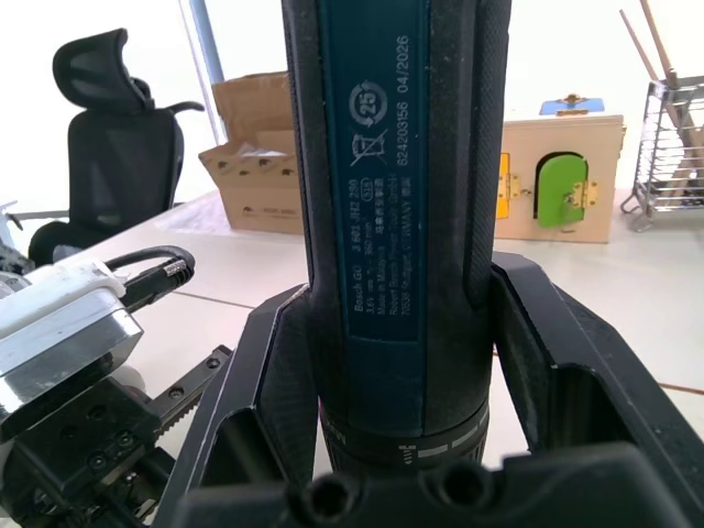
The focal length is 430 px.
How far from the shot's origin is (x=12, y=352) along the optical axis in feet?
0.355

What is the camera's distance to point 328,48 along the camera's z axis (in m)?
0.062

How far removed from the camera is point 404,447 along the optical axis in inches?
3.39

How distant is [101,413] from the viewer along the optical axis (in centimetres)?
15.2

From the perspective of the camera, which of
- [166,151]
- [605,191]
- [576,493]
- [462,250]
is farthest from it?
[166,151]

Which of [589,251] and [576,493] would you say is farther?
[589,251]

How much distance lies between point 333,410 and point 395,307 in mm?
31

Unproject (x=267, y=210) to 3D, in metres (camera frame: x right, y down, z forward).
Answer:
(-0.114, -0.074, 0.565)

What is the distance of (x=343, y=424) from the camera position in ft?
0.296

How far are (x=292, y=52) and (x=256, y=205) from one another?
0.523 m

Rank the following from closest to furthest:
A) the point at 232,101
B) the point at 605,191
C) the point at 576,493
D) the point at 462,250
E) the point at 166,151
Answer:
1. the point at 576,493
2. the point at 462,250
3. the point at 605,191
4. the point at 232,101
5. the point at 166,151

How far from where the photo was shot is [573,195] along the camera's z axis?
41.0 cm

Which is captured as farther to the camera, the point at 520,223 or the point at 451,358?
the point at 520,223

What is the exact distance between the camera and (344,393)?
0.085 meters

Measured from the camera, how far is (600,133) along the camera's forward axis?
381mm

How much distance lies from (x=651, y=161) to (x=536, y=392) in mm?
444

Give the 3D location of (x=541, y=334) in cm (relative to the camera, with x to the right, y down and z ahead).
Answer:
(2.7, 1.0, 6.2)

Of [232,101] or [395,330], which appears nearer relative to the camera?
[395,330]

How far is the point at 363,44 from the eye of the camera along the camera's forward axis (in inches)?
2.39

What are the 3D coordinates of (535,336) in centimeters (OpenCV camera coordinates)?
(2.7, 1.0, 6.3)

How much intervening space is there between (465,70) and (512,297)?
36 mm

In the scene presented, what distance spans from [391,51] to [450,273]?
3.6 centimetres
